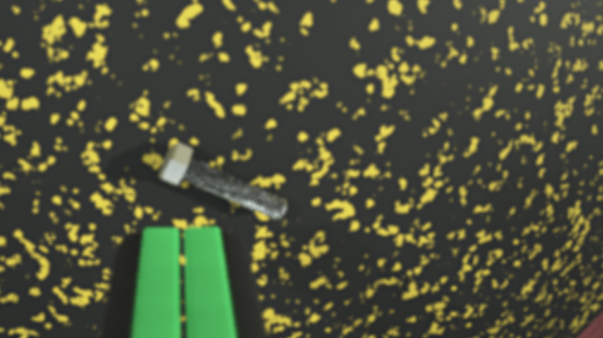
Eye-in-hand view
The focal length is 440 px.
In this image, which is closer: pixel column 416, row 162 or pixel column 13, row 46?

pixel column 13, row 46

Which is further into the scene, the bolt @ column 219, row 182 or pixel column 508, row 237?

pixel column 508, row 237

Q: distance between the bolt @ column 219, row 182 and pixel column 13, row 46 in centimeters? Roughly is fine. Number only.

8

From where this photo was taken, how far away is pixel column 181, row 215 in centimeters? Roughly is fine. Number only.

16

Depth estimate for pixel column 298, row 118, please. Report lengths in centimeters. Roughly is fine. Number only.

15

Is pixel column 65, row 234 more distant from the camera than 35 cm? Yes or no?

no

In this picture, how far from the camera is pixel column 76, row 206 in centimeters? Roughly is fine. Number only.

14

I'd like to know the distance between pixel column 416, row 162 and pixel column 181, row 215. Report lengths in centimeters. Roughly is fine. Number only.

9

